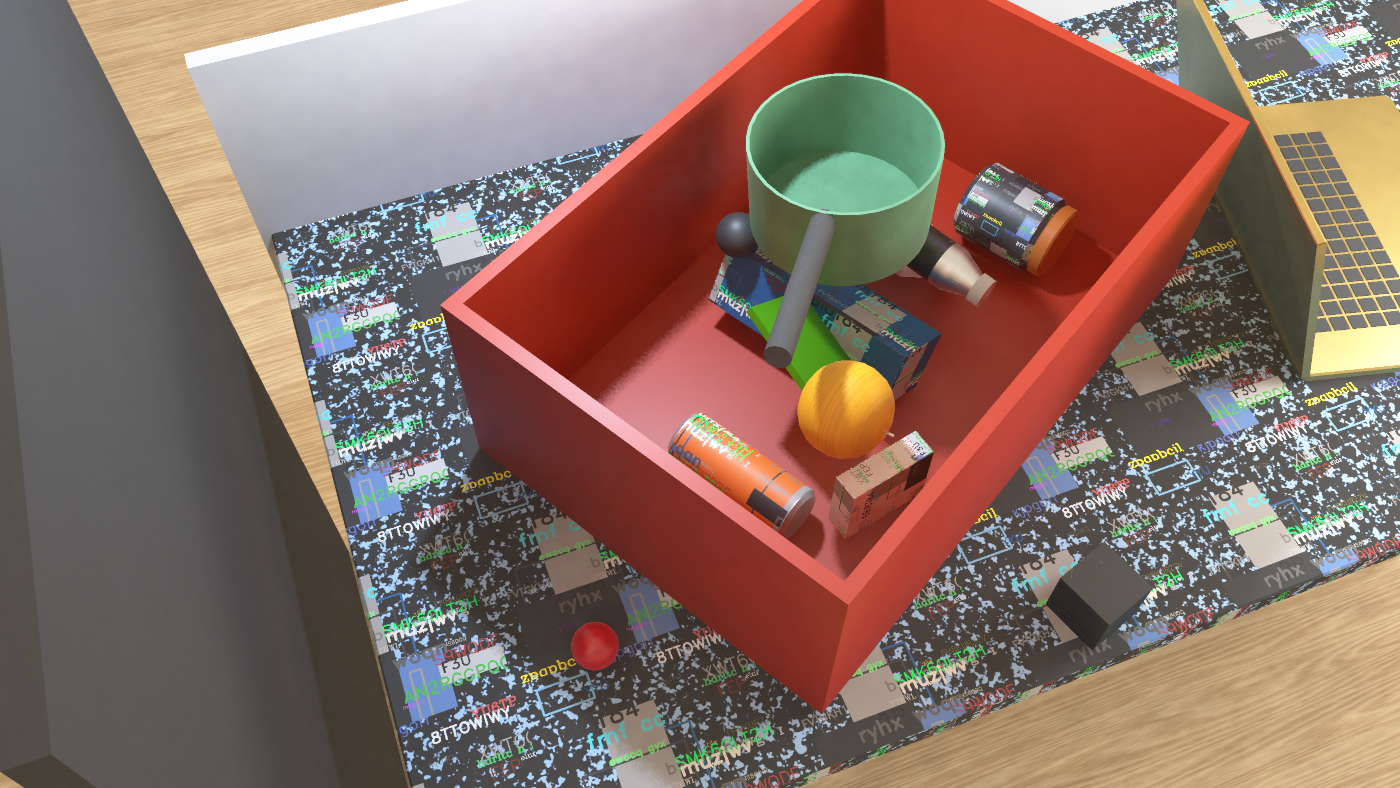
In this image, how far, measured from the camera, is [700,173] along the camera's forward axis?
120.9 centimetres

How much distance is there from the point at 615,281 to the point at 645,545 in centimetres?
26.9

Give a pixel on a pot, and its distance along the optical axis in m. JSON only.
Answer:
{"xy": [839, 169], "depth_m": 1.195}

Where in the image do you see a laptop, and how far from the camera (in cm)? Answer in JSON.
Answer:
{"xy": [1280, 225], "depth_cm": 114.0}

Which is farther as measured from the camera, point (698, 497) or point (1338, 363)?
point (1338, 363)

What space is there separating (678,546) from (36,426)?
1.652ft

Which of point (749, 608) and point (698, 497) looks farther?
point (749, 608)

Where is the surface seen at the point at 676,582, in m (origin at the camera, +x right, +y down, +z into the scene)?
(-0.020, 0.159, 1.072)

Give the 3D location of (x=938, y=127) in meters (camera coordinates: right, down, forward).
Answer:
(0.205, -0.229, 1.093)

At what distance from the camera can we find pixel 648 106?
4.539ft

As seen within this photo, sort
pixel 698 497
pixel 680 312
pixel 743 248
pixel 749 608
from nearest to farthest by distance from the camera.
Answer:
1. pixel 698 497
2. pixel 749 608
3. pixel 743 248
4. pixel 680 312

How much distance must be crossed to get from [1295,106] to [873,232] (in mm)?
662

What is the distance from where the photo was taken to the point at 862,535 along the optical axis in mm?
1138

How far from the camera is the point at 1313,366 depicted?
122.9 cm

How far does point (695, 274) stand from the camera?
1.30m

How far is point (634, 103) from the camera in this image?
1372 mm

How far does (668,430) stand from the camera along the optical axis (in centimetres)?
119.8

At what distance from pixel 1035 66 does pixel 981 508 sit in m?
0.43

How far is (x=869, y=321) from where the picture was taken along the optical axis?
3.825ft
